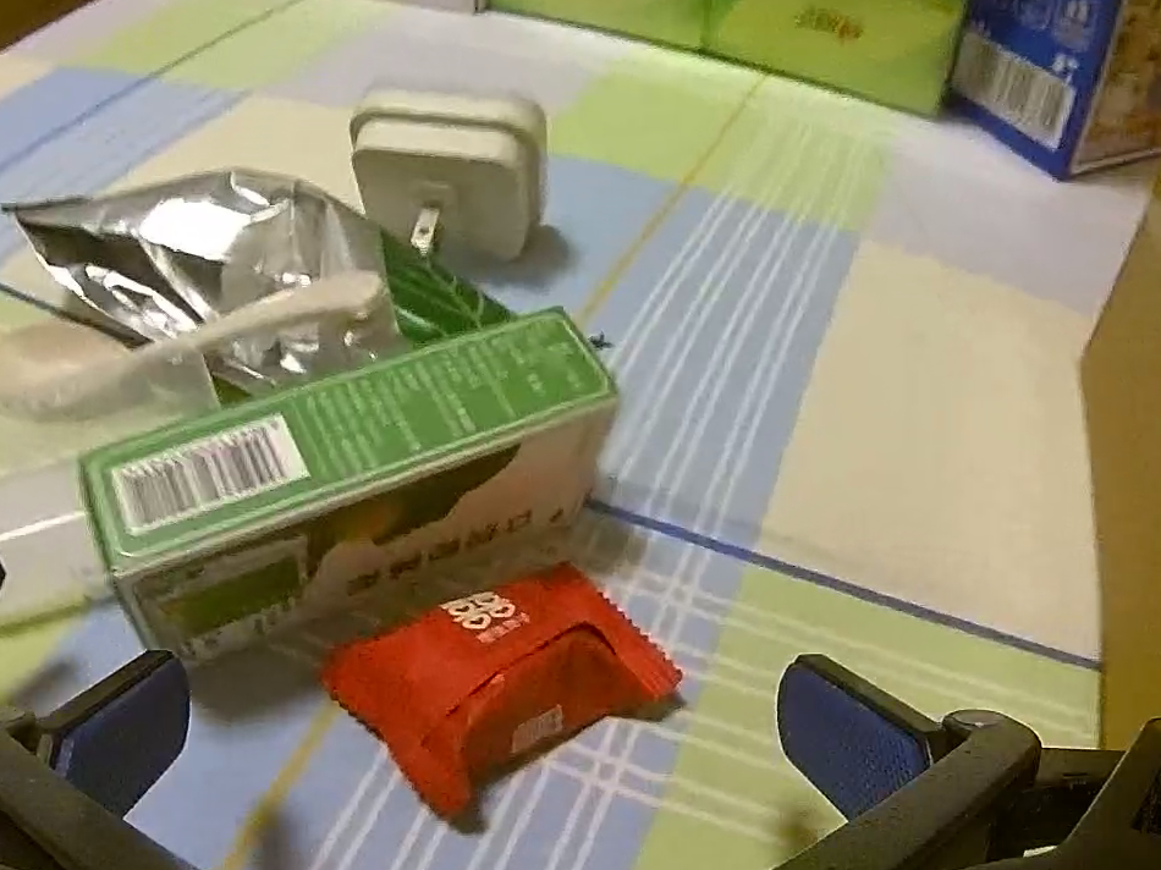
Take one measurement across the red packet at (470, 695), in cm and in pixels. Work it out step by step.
Real span ~ 6.0 cm
Edges: (382, 743), (624, 613)
Span in the image = sqrt((624 - 382)**2 + (743 - 613)**2) = 275 px
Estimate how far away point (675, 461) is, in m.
0.251
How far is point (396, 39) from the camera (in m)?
0.461
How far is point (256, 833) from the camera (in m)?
0.175
